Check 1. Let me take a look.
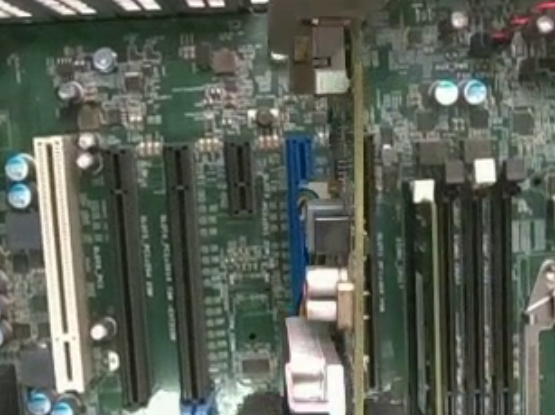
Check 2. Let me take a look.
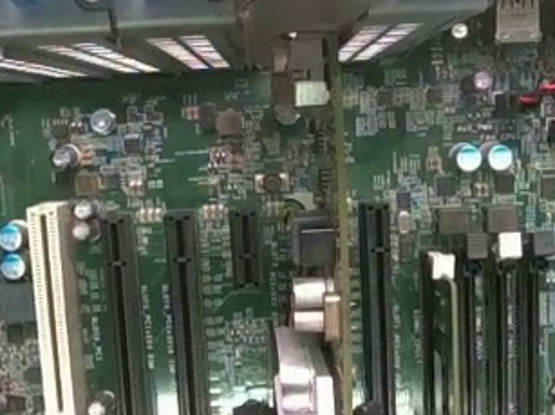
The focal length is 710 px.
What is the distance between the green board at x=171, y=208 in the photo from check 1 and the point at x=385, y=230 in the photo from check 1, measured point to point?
7.4 centimetres

